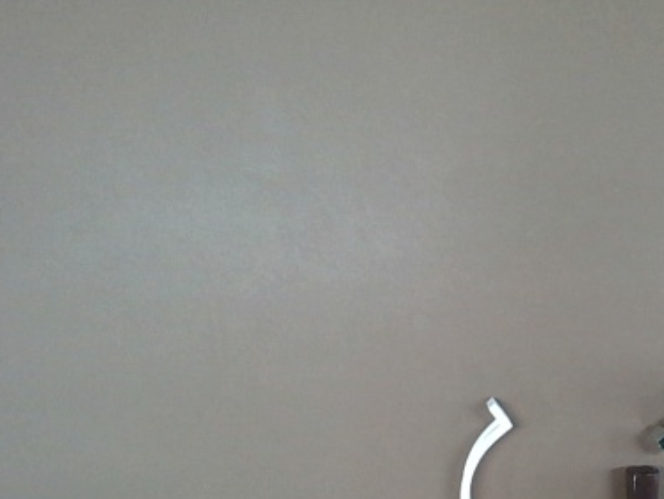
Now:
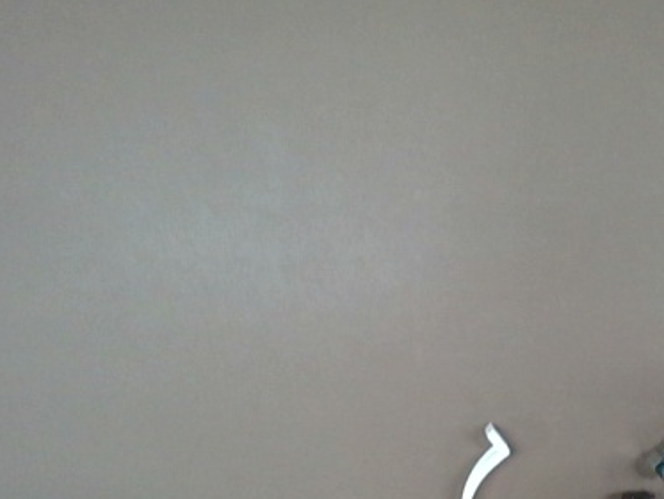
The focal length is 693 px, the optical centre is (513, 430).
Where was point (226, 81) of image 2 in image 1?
[223, 45]
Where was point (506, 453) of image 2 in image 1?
[508, 427]
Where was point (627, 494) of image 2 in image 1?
[631, 469]
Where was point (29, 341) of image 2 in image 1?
[24, 313]
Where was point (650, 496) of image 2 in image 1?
[654, 471]
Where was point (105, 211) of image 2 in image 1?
[101, 179]
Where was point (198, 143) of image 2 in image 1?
[195, 110]
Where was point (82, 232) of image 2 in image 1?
[77, 201]
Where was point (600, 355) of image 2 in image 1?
[604, 327]
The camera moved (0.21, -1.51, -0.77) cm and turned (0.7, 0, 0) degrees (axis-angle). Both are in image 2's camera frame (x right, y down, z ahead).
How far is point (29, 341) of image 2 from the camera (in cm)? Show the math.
Same point in image 1: (24, 313)
Lens distortion: small
With the camera's turn undone = (24, 313) rotated by (-0.7, 0, 0) degrees = (25, 322)
Shift in y = 322 - 341 = -19 px
Pixels from centre = 322 - 430 = -108 px
Depth = (focal length * move down - pixels from centre * move ahead) / shift = (693 * (-1.51) - (-108) * (-0.77)) / (-19) = (-1046.43 - 83.16) / (-19) = -1129.59 / (-19) = 59.5 cm
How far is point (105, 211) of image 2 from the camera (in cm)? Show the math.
Same point in image 1: (101, 179)
Lens distortion: small
With the camera's turn undone = (101, 179) rotated by (-0.7, 0, 0) degrees = (103, 189)
Shift in y = 189 - 211 = -22 px
Pixels from centre = 189 - 430 = -241 px
Depth = (focal length * move down - pixels from centre * move ahead) / shift = (693 * (-1.51) - (-241) * (-0.77)) / (-22) = (-1046.43 - 185.57) / (-22) = -1232 / (-22) = 56.0 cm
